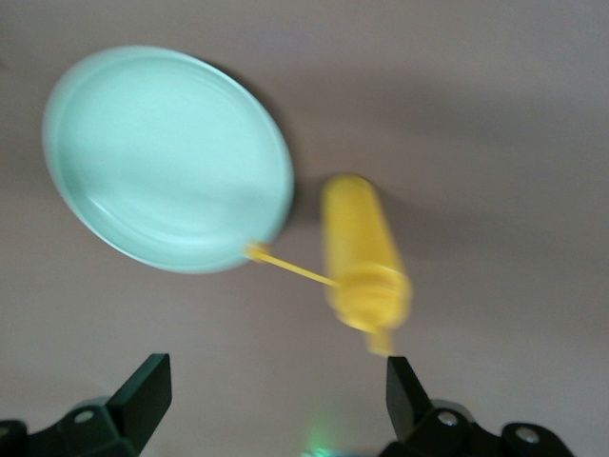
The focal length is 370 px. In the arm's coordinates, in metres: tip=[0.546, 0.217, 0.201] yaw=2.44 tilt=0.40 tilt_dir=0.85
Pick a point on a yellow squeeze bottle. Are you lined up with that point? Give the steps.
Yellow squeeze bottle: at (362, 248)
Going straight down, the gripper lands at: (294, 185)
Offset right in the picture: about 0.047 m
Offset up in the picture: about 0.005 m, after correcting for the viewing angle (in raw pixels, the point is below the landing spot)
Picture right, in the arm's axes = (cos(yaw), sin(yaw)) = (cos(2.44), sin(2.44)) = (-0.764, 0.645)
Picture up, in the arm's axes = (-sin(yaw), cos(yaw)) = (-0.645, -0.764)
Move = offset right * picture right + offset up * picture up = 0.047 * (-0.764, 0.645) + 0.005 * (-0.645, -0.764) = (-0.039, 0.026) m
Goal = tip + move = (0.546, 0.217) + (-0.039, 0.026) = (0.507, 0.243) m
Distance to move = sqrt((-0.039)^2 + 0.026^2) = 0.047 m
Lined up (within 0.02 m)? 0.047 >= 0.02, so no
